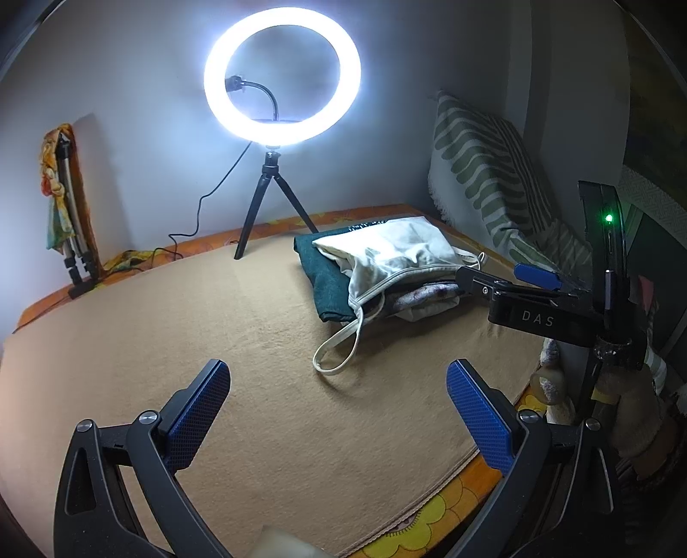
In camera coordinates, the black tripod near (270, 169) has a depth of 43.6 centimetres.
From the lens, the dark green folded cloth near (326, 279) is about 33.5 centimetres away.
Comparing the surface at (405, 89) with the tan blanket near (215, 344), the nearer to the camera is the tan blanket near (215, 344).
The black tripod near (270, 169) and the tan blanket near (215, 344) are 31.8 centimetres apart.
The distance from the surface at (215, 275) to the dark green folded cloth near (326, 279) is 20.4 centimetres.
The camera's distance to the surface at (211, 83) comes out to 28.8 centimetres.
The distance between the lens and the surface at (506, 296) is 13.1 centimetres.
